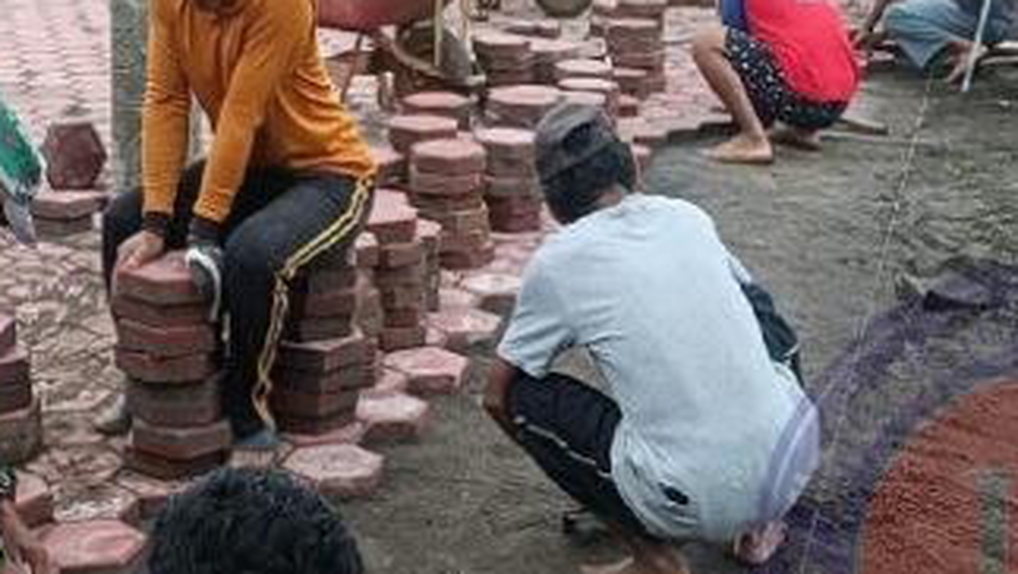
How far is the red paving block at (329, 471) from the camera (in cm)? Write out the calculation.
Endpoints: (284, 467), (384, 467)
True size ≈ 24.5 cm
Size in pixels = 384 − 284 = 100 px
Focal length ≈ 1920 px
Distance from the camera = focal length × true size / size in pixels = 1920 × 24.5 / 100 = 470.4 cm
